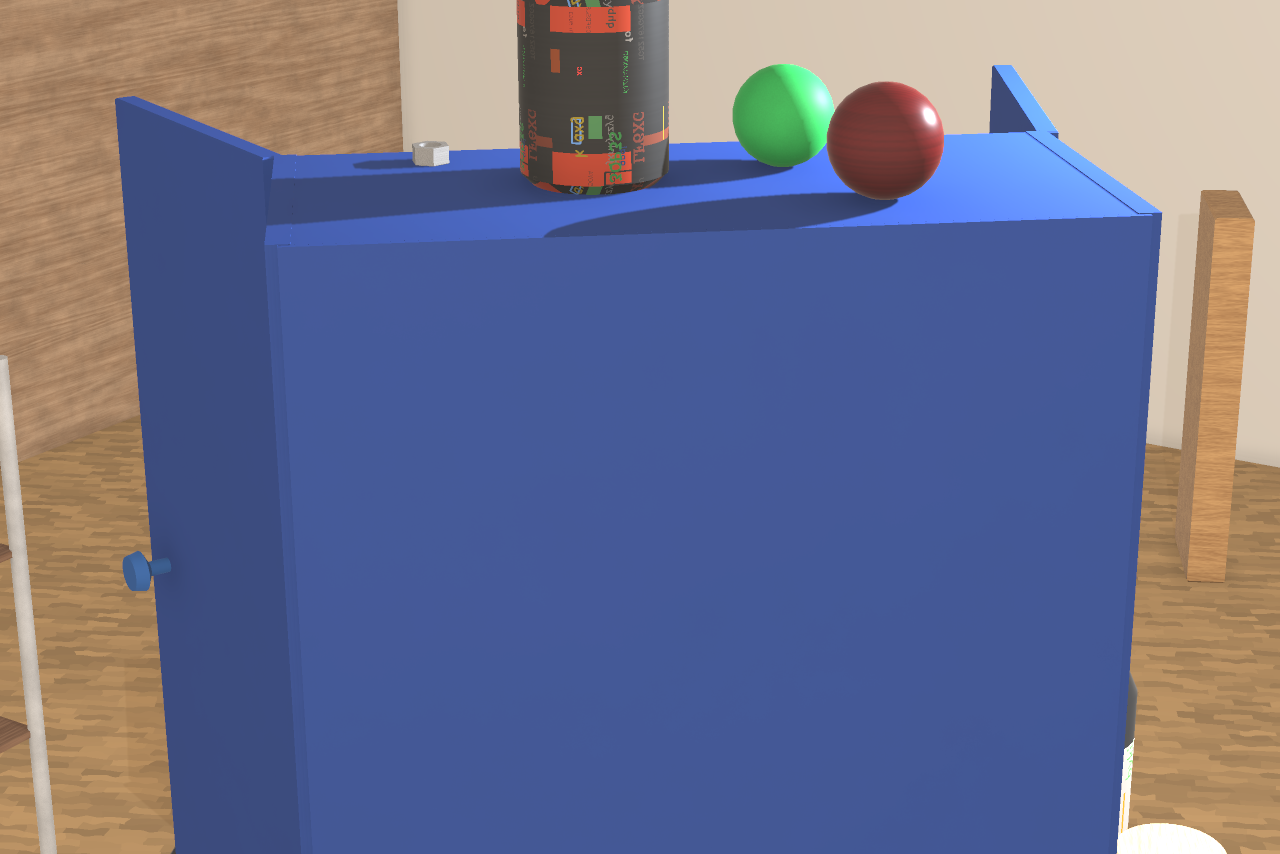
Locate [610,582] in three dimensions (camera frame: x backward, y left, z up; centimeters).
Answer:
(-120.5, 1.5, -8.1)

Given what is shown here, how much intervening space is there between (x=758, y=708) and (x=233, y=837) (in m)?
0.485

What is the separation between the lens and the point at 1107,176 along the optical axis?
1258mm

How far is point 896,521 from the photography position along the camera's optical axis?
1.215 meters

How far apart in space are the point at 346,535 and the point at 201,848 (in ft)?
1.731

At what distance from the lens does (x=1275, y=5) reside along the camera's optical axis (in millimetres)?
4655

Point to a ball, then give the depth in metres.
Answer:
[885,140], 1.174 metres

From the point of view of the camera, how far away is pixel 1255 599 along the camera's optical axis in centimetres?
426.3

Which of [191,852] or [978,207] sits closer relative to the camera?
[978,207]

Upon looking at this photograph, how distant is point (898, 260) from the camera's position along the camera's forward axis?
116.7cm

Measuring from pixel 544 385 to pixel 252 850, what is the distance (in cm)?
52.4

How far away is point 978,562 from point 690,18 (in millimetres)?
4293

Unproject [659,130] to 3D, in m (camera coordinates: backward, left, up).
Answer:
(-1.229, -0.010, 0.158)

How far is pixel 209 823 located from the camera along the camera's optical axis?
1597 millimetres

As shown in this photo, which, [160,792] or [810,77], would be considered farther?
[160,792]

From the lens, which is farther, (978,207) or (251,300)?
(251,300)

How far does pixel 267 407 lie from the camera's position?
1.376m

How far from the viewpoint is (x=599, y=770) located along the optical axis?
1.241 meters
